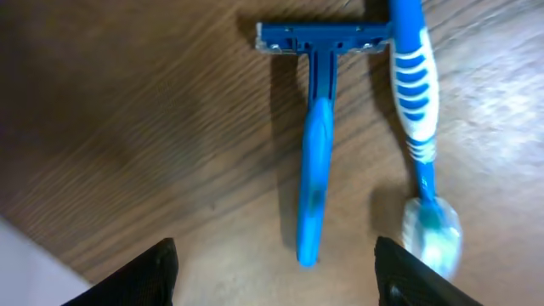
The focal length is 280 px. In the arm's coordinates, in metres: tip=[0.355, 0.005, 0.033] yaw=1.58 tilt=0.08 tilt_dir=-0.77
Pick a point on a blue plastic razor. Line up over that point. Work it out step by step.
Blue plastic razor: pixel (324, 41)
Going straight down, the gripper lands at: (274, 181)
Gap right in the image ~ 0.017 m
Gap up in the image ~ 0.064 m
Image right, in the arm's axes = (cos(yaw), sin(yaw)) = (cos(1.58), sin(1.58)) = (-0.009, 1.000)
Image up, in the arm's axes = (-sin(yaw), cos(yaw)) = (-1.000, -0.009)
Move = gap right * image right + gap up * image up = 0.017 * (-0.009, 1.000) + 0.064 * (-1.000, -0.009) = (-0.064, 0.016) m
Goal = tip + move = (0.355, 0.005) + (-0.064, 0.016) = (0.291, 0.021) m
Distance to move = sqrt((-0.064)**2 + 0.016**2) = 0.066 m
Lined up already (within 0.02 m)? 0.066 >= 0.02, so no
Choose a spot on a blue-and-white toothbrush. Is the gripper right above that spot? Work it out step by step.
Blue-and-white toothbrush: pixel (431, 228)
Going straight down, the gripper lands at: (274, 181)
Gap right in the image ~ 0.068 m
Gap up in the image ~ -0.009 m
Image right, in the arm's axes = (cos(yaw), sin(yaw)) = (cos(1.58), sin(1.58)) = (-0.009, 1.000)
Image up, in the arm's axes = (-sin(yaw), cos(yaw)) = (-1.000, -0.009)
Move = gap right * image right + gap up * image up = 0.068 * (-0.009, 1.000) + (-0.009) * (-1.000, -0.009) = (0.008, 0.068) m
Goal = tip + move = (0.355, 0.005) + (0.008, 0.068) = (0.363, 0.073) m
Distance to move = sqrt(0.008**2 + 0.068**2) = 0.068 m
Lined up (within 0.02 m)? 0.068 >= 0.02, so no
